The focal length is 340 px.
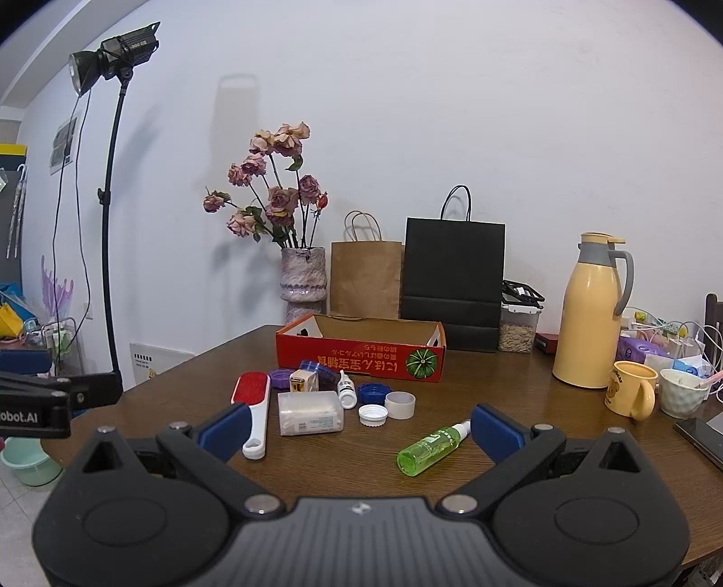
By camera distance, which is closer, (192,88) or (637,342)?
(637,342)

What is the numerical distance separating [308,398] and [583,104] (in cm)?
109.4

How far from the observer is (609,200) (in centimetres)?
73.8

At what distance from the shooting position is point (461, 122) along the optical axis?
795 millimetres

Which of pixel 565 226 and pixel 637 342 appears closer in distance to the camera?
pixel 637 342

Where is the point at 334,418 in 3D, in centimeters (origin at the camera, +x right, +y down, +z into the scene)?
(-3.7, 11.8, 41.4)

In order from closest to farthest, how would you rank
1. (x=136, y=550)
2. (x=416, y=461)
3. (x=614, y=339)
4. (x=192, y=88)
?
(x=136, y=550), (x=416, y=461), (x=614, y=339), (x=192, y=88)

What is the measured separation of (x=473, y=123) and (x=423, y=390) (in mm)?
751

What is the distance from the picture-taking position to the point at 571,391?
1.821ft

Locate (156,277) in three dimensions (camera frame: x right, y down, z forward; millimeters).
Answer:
(-820, -193, 1140)

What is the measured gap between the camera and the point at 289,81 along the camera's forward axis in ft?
2.840

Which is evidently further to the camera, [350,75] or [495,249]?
[350,75]

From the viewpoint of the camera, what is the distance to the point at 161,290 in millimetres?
1144

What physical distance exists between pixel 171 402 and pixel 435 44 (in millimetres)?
1158

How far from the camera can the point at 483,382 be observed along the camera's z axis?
610 millimetres

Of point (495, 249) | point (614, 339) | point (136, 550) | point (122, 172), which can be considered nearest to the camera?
point (136, 550)

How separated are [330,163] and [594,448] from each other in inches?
39.17

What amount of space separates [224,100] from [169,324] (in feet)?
2.885

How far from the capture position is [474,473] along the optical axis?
0.340 metres

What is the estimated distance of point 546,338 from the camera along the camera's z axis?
0.791 metres

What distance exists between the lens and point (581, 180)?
2.456 ft

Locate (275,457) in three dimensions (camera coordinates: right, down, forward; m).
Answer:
(-0.102, 0.154, 0.363)

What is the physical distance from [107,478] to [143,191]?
145.0 cm
